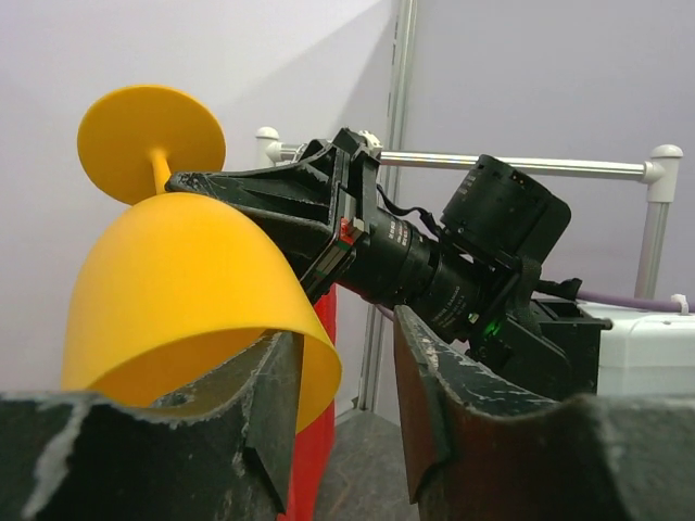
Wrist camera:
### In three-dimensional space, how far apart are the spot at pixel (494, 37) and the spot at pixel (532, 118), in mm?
roughly 173 mm

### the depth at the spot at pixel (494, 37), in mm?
It's about 774 mm away.

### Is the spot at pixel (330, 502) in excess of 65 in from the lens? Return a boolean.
false

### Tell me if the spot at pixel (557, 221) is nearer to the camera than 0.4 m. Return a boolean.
true

